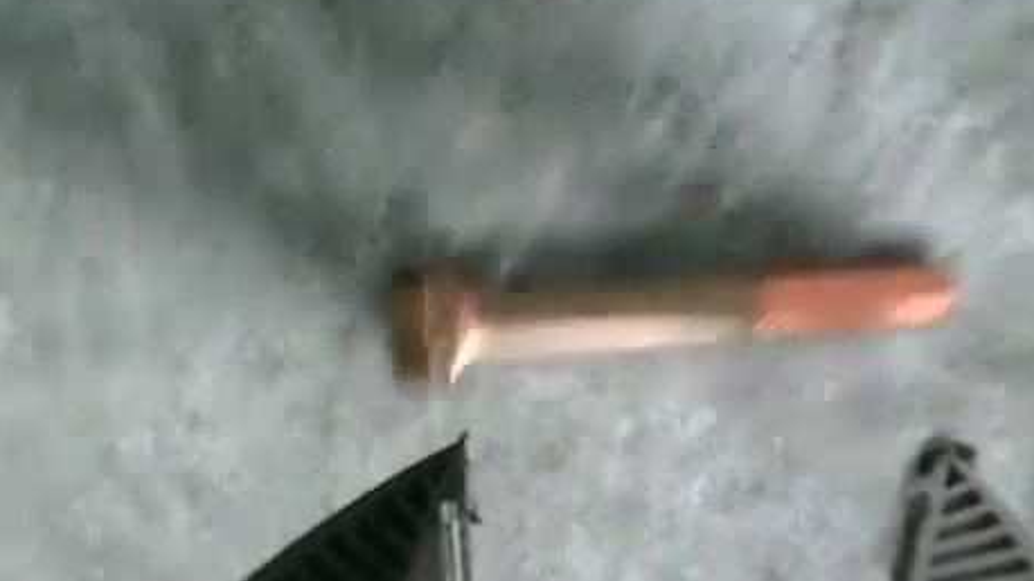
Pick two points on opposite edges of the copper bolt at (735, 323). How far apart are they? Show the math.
True size: about 7.4 cm
Opposite edges: (390, 327), (935, 321)
Size in pixels = sqrt((935 - 390)^2 + (327 - 321)^2) = 545 px
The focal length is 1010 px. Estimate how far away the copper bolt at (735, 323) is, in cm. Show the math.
Depth = focal length * true size / size in pixels = 1010 * 7.4 / 545 = 13.7 cm
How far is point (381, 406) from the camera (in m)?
0.142
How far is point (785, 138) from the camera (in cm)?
13.0
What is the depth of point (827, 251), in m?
0.135
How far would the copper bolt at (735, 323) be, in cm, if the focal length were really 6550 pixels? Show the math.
Depth = focal length * true size / size in pixels = 6550 * 7.4 / 545 = 88.9 cm
